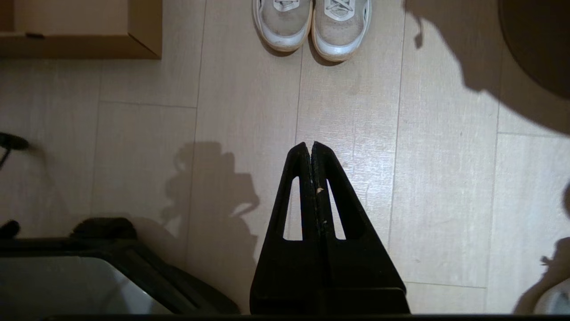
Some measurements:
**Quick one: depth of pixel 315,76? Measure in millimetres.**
Roughly 598 mm

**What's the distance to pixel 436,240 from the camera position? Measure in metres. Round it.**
Roughly 0.60 m

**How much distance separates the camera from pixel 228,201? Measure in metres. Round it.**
Roughly 0.60 m

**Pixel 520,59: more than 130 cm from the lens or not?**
No

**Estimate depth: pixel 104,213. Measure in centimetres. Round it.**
Roughly 60 cm

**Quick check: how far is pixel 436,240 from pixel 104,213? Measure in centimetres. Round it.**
Roughly 70 cm

